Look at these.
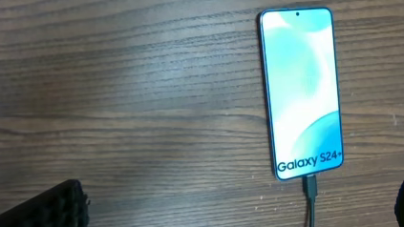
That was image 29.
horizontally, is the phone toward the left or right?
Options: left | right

right

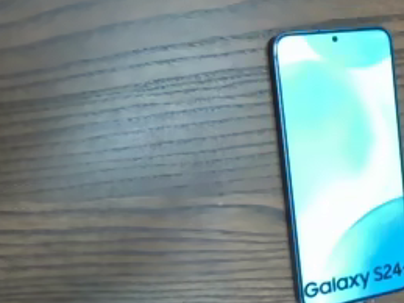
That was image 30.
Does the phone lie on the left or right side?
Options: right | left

right

